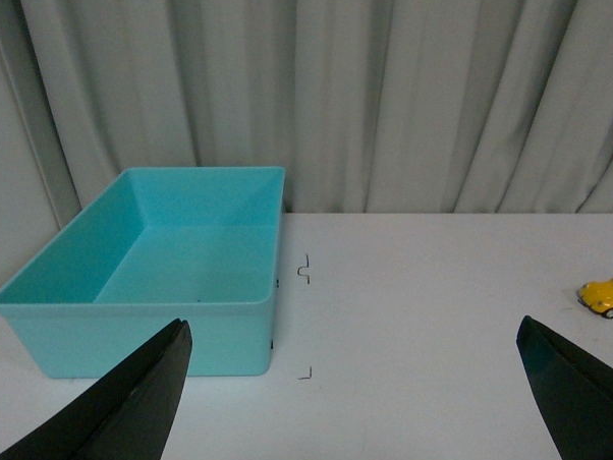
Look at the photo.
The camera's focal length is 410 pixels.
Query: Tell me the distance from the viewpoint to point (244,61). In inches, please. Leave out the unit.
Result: 20.7
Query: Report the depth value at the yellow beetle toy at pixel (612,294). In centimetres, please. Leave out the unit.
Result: 46.7
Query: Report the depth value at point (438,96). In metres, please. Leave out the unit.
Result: 0.553
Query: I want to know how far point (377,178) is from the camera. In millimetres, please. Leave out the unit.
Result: 617
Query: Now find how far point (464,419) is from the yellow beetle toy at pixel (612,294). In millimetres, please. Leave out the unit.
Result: 254
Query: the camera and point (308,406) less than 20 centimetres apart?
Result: No
